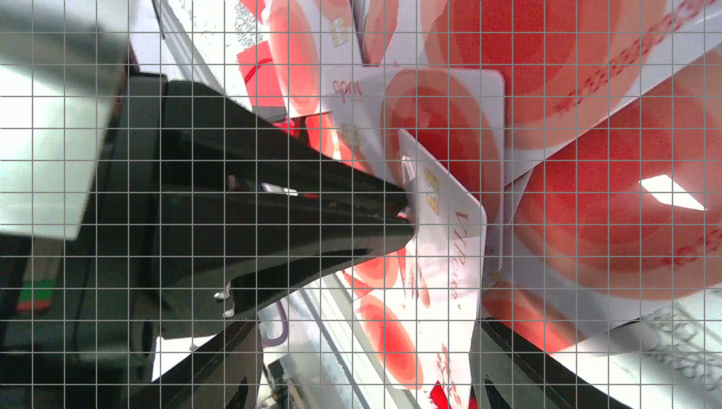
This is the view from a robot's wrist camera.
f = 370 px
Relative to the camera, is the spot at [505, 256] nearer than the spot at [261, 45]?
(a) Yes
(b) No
a
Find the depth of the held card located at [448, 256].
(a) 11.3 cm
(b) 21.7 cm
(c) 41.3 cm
a
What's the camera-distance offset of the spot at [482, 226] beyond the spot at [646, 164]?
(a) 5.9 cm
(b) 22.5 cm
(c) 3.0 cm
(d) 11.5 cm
c
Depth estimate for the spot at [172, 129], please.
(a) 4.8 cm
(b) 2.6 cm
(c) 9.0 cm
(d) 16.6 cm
c
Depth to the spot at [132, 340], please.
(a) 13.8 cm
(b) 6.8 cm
b
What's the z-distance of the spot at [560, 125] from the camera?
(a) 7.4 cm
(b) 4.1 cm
a
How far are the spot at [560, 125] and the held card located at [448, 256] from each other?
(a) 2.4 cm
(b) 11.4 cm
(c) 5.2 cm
c
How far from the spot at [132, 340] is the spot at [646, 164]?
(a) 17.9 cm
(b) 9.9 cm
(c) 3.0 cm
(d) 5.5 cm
b
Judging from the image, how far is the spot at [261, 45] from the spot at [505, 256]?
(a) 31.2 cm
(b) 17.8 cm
b
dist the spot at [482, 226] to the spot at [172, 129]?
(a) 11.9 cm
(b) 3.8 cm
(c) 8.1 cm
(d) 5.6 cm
c
